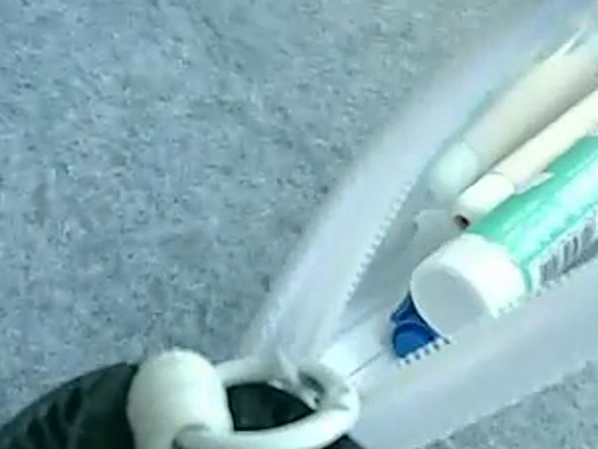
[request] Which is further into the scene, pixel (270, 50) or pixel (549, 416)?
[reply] pixel (270, 50)
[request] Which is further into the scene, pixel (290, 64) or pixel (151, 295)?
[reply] pixel (290, 64)
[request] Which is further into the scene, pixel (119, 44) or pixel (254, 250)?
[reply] pixel (119, 44)
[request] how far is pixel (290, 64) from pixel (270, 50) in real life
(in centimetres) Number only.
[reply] 1.1
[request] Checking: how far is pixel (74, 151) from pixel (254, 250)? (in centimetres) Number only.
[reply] 7.4
